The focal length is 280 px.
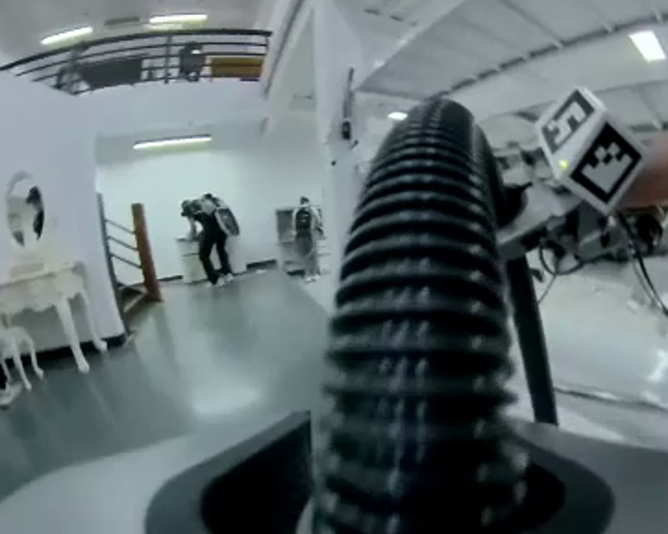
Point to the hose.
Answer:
[408,355]

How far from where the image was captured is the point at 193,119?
3886mm

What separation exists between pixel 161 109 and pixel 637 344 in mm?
5348

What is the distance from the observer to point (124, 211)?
13.592ft

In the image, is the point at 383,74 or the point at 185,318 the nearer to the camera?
the point at 383,74

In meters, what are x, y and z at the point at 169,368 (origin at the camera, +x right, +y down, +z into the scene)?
(-1.150, 0.685, 1.768)

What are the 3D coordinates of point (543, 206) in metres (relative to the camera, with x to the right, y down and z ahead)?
(0.184, -0.057, 0.204)

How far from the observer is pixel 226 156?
465.6 cm

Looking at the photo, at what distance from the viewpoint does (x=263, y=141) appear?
480.1 centimetres

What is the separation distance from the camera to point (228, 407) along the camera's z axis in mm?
1324

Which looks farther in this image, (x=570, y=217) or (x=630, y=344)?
(x=630, y=344)

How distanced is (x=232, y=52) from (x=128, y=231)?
9.516 feet

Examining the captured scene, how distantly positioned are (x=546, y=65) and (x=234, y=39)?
14.674ft

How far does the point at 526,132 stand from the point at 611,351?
90.3 centimetres

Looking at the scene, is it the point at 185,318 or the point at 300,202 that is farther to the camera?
the point at 300,202

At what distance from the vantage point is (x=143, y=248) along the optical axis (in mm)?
3427

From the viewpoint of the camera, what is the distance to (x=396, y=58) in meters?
1.094

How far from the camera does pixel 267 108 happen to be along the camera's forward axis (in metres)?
3.892
